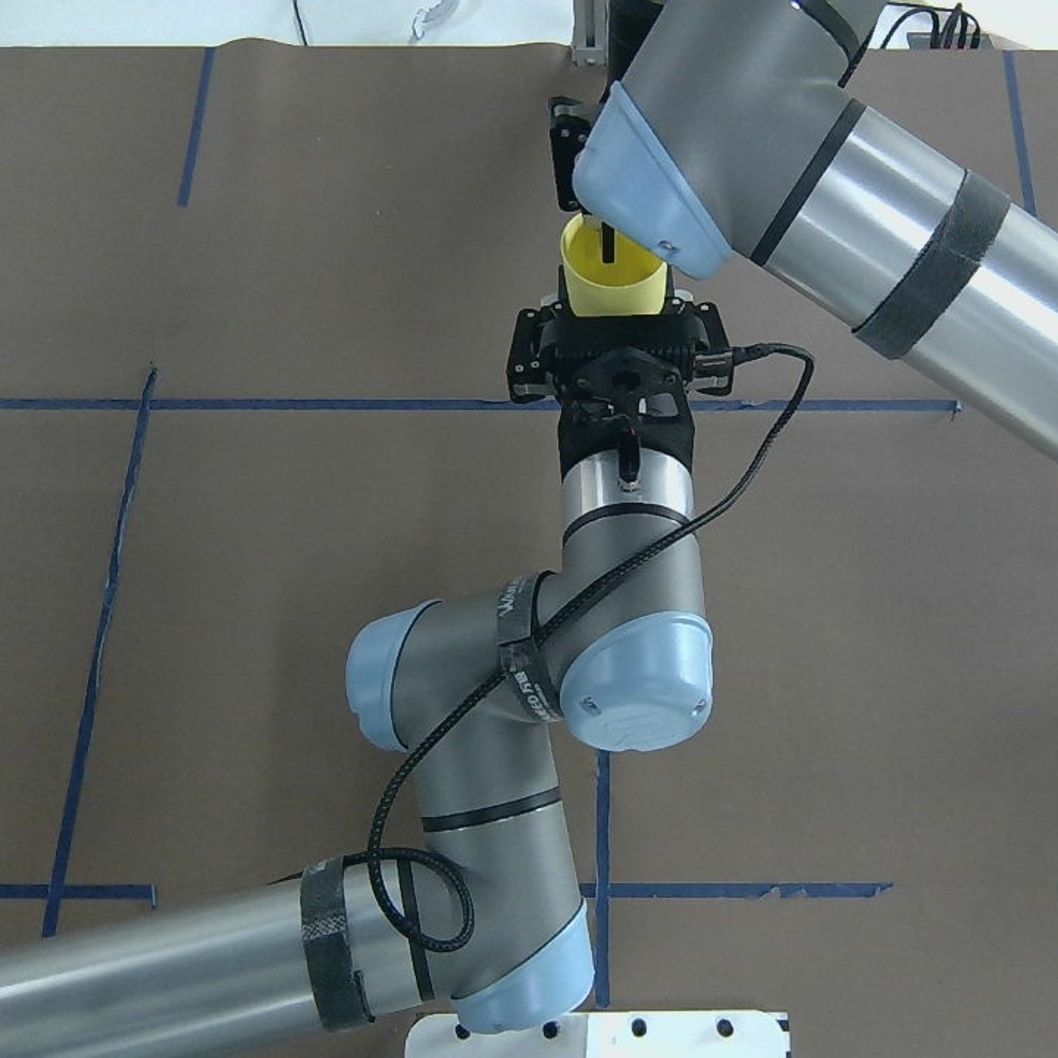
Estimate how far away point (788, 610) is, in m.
0.833
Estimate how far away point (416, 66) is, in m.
1.029
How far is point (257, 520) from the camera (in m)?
0.856
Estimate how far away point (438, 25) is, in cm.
119.2
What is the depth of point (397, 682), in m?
0.537
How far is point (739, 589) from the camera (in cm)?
84.0
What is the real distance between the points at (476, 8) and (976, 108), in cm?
58.6
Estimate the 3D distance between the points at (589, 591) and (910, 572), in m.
0.419
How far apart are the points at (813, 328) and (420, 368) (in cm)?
35.3
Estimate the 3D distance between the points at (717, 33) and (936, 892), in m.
0.620
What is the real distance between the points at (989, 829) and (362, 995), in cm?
48.7
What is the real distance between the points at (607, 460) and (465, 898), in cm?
23.7
